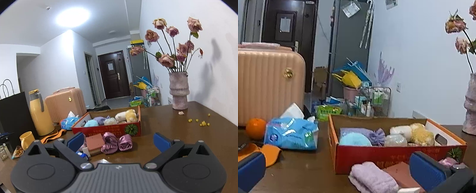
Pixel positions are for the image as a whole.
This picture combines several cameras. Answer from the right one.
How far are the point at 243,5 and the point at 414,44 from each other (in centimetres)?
271.0

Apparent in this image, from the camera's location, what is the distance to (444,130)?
2.045 feet

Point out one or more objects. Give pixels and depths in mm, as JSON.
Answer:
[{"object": "red cardboard box", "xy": [396, 156], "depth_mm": 470}, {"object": "blue tissue pack", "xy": [290, 132], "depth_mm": 530}, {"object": "rolled lilac towel", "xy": [373, 182], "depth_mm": 368}, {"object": "red-brown sponge", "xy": [400, 171], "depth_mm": 433}]

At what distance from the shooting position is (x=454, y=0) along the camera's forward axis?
128.9cm

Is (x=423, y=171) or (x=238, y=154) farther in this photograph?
(x=238, y=154)

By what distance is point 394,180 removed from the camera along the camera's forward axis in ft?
1.256

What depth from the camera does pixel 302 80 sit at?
2.106 feet

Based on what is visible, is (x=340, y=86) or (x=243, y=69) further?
(x=340, y=86)

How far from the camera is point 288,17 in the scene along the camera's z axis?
451.7cm

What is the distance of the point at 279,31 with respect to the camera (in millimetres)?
4533

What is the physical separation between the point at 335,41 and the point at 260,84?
2668 millimetres

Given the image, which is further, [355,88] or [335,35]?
[335,35]

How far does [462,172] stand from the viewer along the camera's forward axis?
9.0 cm

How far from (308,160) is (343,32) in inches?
112.55

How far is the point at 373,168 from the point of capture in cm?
41.2

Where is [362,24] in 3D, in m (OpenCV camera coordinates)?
(0.091, -1.046, 3.183)

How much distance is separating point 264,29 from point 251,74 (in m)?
4.429

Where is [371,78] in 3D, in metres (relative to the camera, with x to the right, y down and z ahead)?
(0.191, -0.245, 3.059)
